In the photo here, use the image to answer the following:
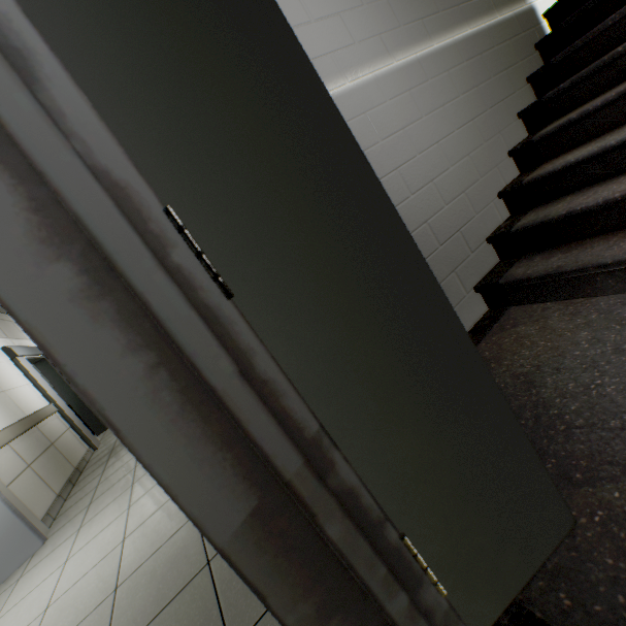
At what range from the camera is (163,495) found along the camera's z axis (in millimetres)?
2452

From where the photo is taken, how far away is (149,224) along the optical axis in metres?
0.51

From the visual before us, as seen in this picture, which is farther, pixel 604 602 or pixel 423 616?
pixel 604 602

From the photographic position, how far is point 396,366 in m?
0.66

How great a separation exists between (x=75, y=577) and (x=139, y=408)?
264 cm

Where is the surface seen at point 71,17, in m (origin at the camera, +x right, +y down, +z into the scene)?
(-0.36, -0.44, 0.49)

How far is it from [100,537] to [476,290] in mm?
3189

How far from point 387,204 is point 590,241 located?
62.5 inches

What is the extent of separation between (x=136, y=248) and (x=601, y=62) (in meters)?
2.75

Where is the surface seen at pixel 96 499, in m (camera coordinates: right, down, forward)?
(-2.22, 1.91, 3.34)

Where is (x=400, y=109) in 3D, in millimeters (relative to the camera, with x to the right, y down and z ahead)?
(496, -1151, 1884)

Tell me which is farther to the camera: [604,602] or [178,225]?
[604,602]

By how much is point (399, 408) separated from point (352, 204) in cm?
41

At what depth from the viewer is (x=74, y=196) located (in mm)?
443

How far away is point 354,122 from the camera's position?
1.73 m

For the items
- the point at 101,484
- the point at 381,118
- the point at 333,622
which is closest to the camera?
the point at 333,622

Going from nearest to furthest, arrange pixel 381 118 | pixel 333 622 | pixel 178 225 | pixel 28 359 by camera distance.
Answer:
pixel 178 225 < pixel 333 622 < pixel 381 118 < pixel 28 359

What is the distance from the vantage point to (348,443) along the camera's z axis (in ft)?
2.08

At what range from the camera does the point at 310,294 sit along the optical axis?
0.61m

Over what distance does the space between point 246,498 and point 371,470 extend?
252mm

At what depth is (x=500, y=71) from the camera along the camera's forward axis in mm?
2333

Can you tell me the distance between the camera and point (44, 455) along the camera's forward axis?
4400 mm

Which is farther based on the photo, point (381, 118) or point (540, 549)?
point (381, 118)
